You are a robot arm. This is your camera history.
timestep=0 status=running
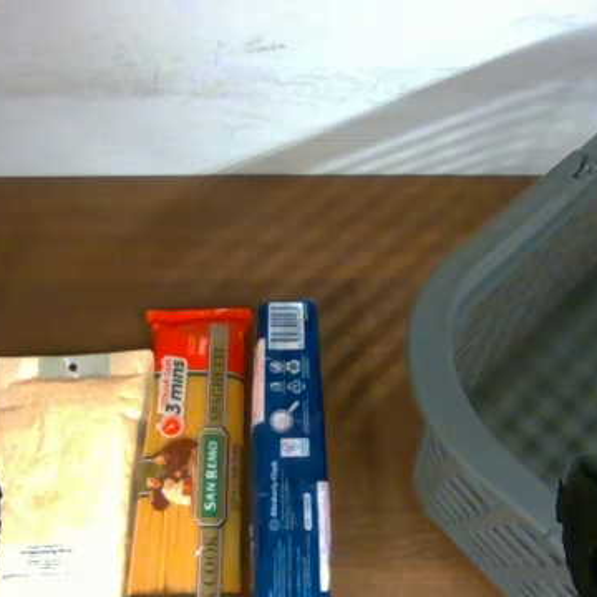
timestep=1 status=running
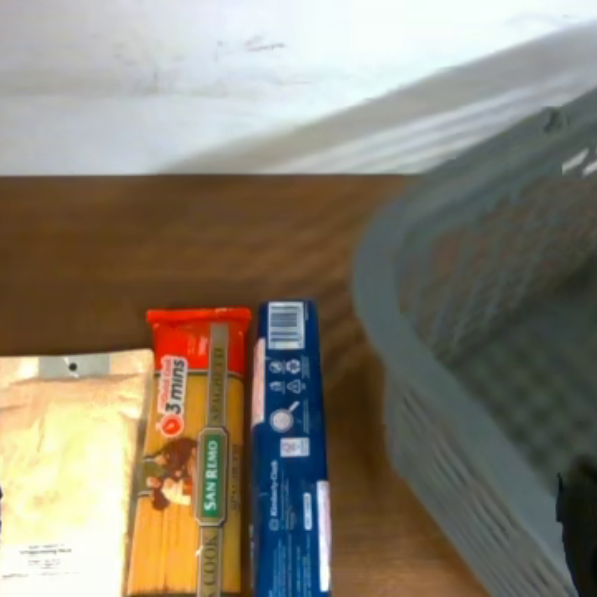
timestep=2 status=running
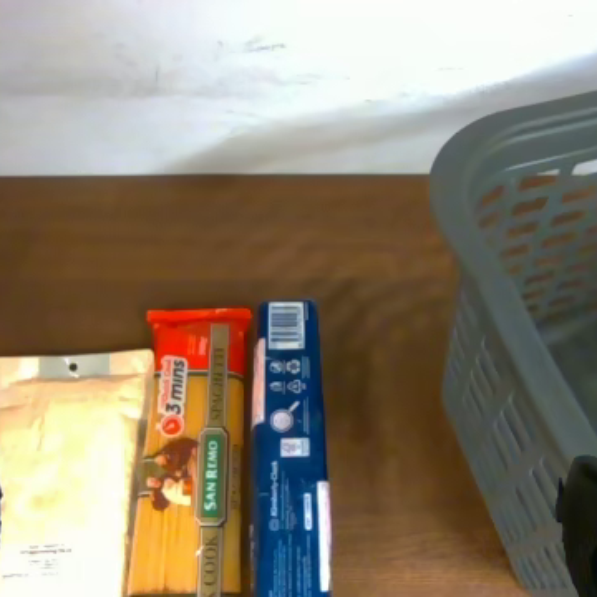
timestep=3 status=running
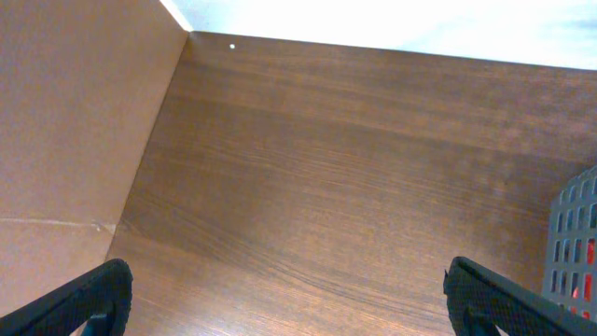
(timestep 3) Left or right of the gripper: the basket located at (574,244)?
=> It's right for the basket located at (574,244).
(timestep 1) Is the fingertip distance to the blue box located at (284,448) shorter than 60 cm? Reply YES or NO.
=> YES.
